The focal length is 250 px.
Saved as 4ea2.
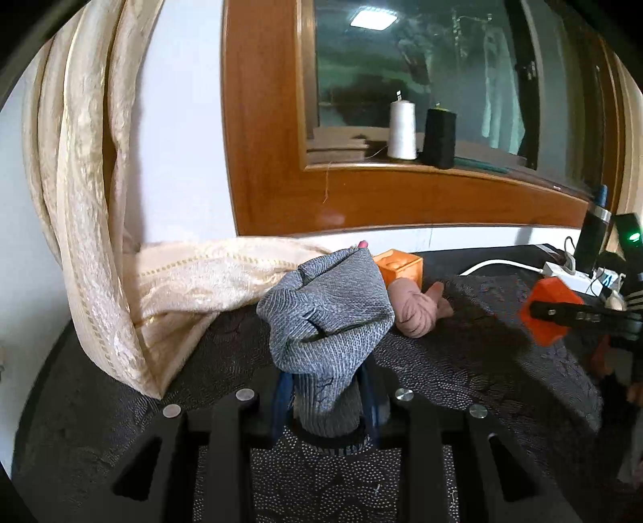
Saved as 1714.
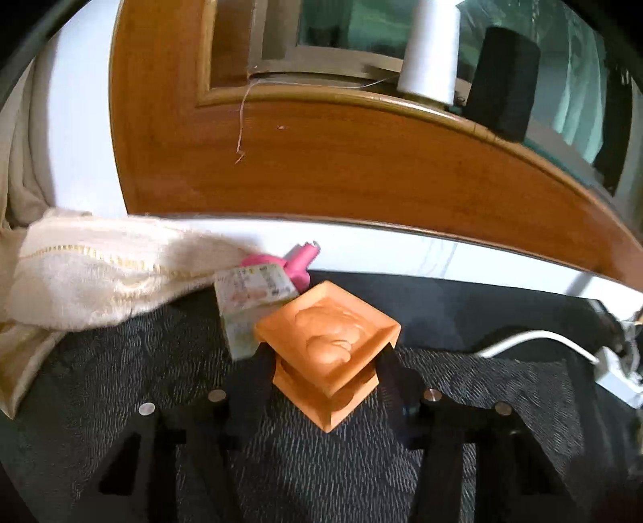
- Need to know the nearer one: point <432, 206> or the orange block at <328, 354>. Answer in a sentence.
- In the comparison between point <432, 206> and the orange block at <328, 354>, the closer to the camera is the orange block at <328, 354>.
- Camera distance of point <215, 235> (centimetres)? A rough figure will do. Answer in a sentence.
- From the lens, point <215, 235> is about 21 cm away.
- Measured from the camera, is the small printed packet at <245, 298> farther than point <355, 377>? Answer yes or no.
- yes
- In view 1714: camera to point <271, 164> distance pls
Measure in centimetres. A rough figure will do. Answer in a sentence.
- Along the camera's viewing axis, point <271, 164> is 17 cm out.
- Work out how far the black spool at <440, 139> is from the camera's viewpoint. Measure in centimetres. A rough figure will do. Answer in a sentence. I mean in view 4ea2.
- Judging by eye, the black spool at <440, 139> is 33 cm from the camera.
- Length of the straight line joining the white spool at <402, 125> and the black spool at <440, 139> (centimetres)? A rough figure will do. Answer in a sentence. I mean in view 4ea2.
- The black spool at <440, 139> lies at a distance from the white spool at <402, 125> of about 7 cm.
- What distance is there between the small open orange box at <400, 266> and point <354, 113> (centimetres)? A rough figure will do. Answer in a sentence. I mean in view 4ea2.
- The small open orange box at <400, 266> and point <354, 113> sit about 36 cm from each other.
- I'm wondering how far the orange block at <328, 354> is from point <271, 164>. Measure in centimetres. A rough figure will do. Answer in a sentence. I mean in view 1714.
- The distance of point <271, 164> from the orange block at <328, 354> is about 15 cm.
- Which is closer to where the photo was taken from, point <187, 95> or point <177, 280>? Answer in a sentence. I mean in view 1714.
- Between point <187, 95> and point <177, 280>, the one that comes first in depth is point <187, 95>.
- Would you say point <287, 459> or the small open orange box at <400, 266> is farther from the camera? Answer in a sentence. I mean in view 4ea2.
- Of point <287, 459> and the small open orange box at <400, 266>, the one sitting further away is the small open orange box at <400, 266>.
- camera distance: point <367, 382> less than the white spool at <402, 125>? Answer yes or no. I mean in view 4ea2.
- yes
